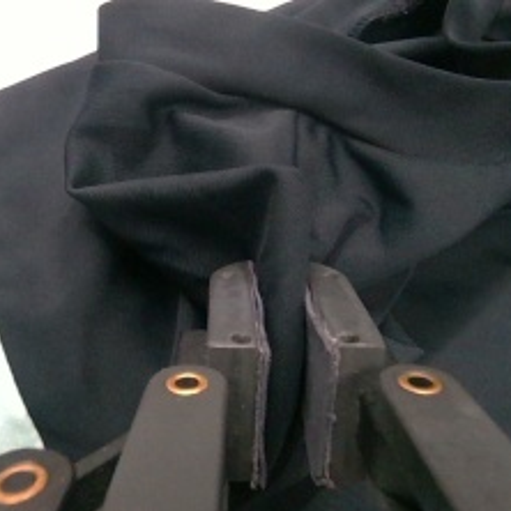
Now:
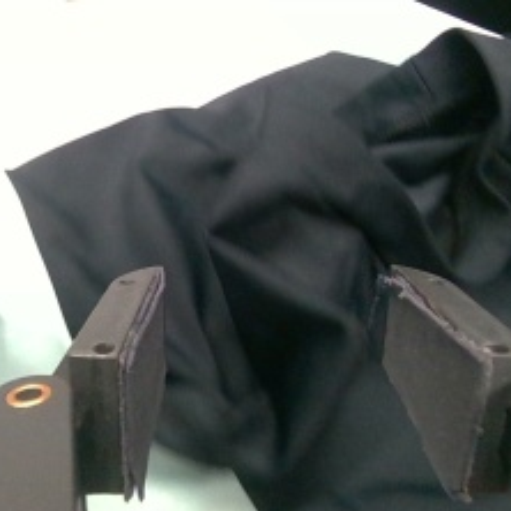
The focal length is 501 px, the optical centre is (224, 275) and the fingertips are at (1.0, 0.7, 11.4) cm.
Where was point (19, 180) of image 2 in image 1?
out of view
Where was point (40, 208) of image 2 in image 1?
out of view
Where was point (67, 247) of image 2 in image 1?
[14, 257]
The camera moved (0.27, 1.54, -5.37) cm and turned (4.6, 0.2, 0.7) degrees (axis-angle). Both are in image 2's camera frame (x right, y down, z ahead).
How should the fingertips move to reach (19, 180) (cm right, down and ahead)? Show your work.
Same point in image 1: out of view, so can't triangulate
Depth by eye: about 18.4 cm
Right of the camera = (x - centre x) * depth / focal length = (19 - 224) * 18.4 / 501 = -7.5 cm
Down from the camera = (y - centre y) * depth / focal length = (180 - 275) * 18.4 / 501 = -3.5 cm
Offset = (right, down, depth) - fingertips = (-7.5, -3.5, 18.4) - (1.0, 0.7, 11.4) = (-8.5, -4.2, 7.0) cm
Between the fingers? no
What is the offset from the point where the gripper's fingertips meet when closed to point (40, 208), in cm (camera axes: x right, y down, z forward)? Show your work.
Same point in image 1: out of view, so can't triangulate
Depth by eye: about 17.6 cm
Right of the camera = (x - centre x) * depth / focal length = (40 - 224) * 17.6 / 501 = -6.5 cm
Down from the camera = (y - centre y) * depth / focal length = (208 - 275) * 17.6 / 501 = -2.4 cm
Offset = (right, down, depth) - fingertips = (-6.5, -2.4, 17.6) - (1.0, 0.7, 11.4) = (-7.5, -3.1, 6.2) cm
Between the fingers? no
